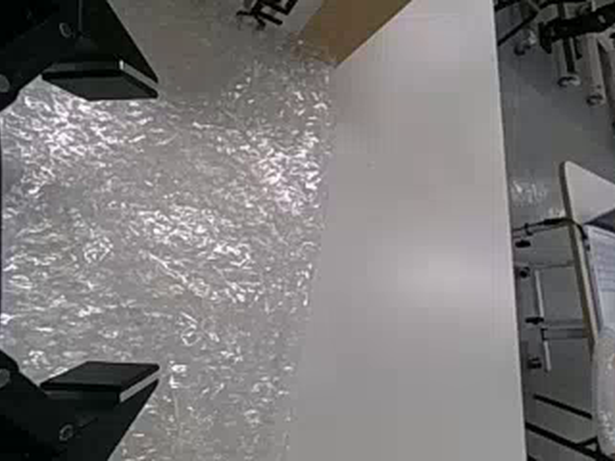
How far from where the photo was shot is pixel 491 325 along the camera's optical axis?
1.296ft

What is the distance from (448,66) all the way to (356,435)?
0.386 metres

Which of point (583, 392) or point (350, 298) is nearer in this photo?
point (350, 298)

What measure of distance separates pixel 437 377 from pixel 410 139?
0.705 feet

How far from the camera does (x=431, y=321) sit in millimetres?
349

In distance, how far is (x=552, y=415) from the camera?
1905 mm

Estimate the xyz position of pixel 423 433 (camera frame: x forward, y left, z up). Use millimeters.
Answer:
(316, -90, -158)

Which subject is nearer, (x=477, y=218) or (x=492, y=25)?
(x=477, y=218)

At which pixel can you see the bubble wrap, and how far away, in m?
(216, 250), 0.247 m

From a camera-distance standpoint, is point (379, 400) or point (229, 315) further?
point (379, 400)

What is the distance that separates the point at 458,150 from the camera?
1.401ft

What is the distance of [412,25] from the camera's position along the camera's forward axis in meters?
0.427

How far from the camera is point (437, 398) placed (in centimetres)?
33.2

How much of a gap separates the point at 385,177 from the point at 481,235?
0.140 meters

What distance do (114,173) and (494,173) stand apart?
392 millimetres

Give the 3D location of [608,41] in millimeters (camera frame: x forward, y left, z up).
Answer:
(3456, -2698, 1708)

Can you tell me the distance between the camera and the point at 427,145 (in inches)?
15.72

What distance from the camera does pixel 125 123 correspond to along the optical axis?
0.776 ft
